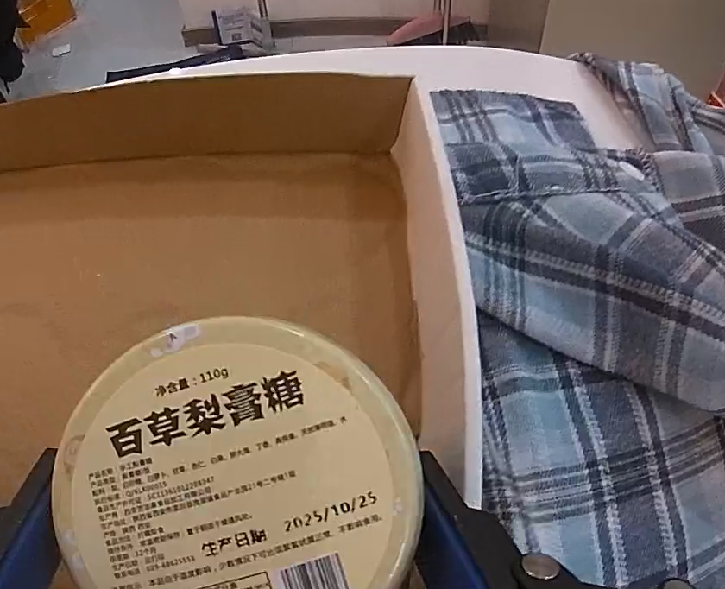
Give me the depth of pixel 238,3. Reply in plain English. Around 141.1 cm.
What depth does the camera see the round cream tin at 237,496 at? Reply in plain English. Roughly 8.2 cm.
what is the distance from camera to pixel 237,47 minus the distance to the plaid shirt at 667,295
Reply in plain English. by 132.5 cm
